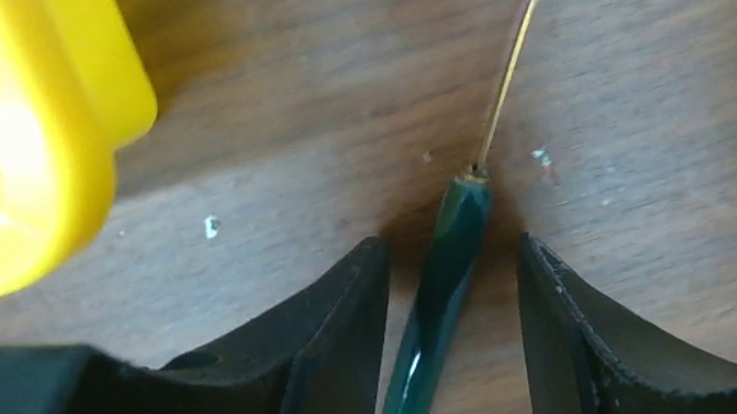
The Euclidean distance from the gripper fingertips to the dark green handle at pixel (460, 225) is 1.1 centimeters.
